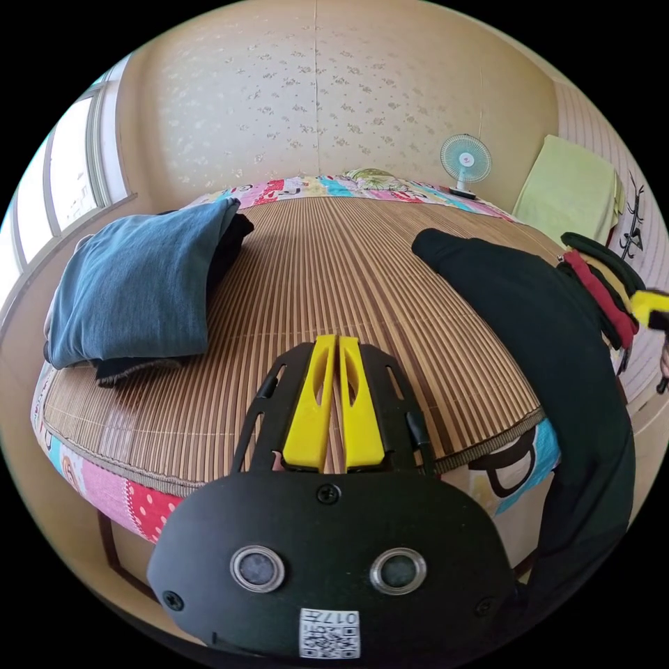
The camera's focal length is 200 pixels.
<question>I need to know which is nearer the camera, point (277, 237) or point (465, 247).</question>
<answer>point (465, 247)</answer>
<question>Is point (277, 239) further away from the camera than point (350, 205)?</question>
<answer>no</answer>
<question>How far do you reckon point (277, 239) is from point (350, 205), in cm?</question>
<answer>approximately 38.2 cm</answer>
